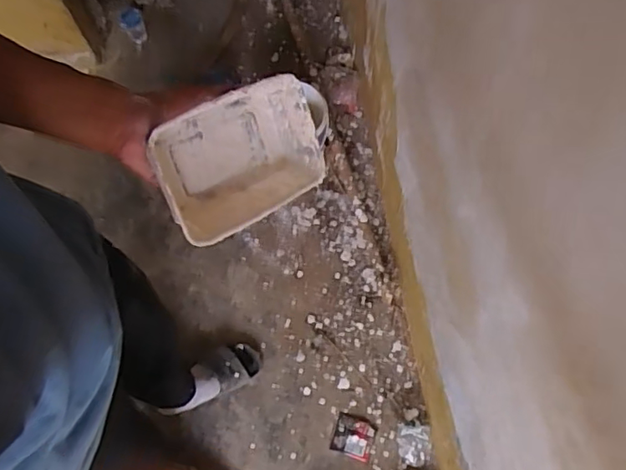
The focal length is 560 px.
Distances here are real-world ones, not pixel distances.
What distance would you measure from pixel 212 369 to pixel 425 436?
511mm

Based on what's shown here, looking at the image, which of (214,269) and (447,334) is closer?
(447,334)

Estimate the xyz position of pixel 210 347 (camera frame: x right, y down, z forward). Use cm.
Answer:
(-25.1, 27.5, 137.5)

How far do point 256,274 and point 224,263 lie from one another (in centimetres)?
9.0

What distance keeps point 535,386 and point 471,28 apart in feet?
1.45

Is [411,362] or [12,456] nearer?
[12,456]

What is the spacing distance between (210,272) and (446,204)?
75.2 centimetres

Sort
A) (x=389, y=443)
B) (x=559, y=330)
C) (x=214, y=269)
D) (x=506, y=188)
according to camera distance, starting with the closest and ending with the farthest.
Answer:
(x=559, y=330), (x=506, y=188), (x=389, y=443), (x=214, y=269)

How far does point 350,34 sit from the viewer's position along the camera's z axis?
166.0 cm

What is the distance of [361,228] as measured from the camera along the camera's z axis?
4.745 ft

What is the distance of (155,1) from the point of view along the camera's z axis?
5.420 feet

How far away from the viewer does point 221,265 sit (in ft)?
4.79

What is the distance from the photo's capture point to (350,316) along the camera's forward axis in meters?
1.40

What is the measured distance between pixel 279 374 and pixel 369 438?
10.11 inches

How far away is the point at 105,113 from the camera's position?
1.682ft

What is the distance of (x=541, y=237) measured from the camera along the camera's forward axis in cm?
61.0

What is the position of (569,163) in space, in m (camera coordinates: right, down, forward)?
(0.237, -0.066, 0.519)

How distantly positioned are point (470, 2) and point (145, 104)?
40.4 centimetres

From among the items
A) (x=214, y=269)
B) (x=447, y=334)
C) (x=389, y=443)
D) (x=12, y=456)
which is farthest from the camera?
(x=214, y=269)

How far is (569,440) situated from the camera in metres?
0.59

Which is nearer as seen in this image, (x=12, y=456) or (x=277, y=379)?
(x=12, y=456)

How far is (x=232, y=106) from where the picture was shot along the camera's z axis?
0.59 meters

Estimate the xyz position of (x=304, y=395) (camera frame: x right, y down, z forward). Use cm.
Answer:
(-2.0, 38.2, 133.8)
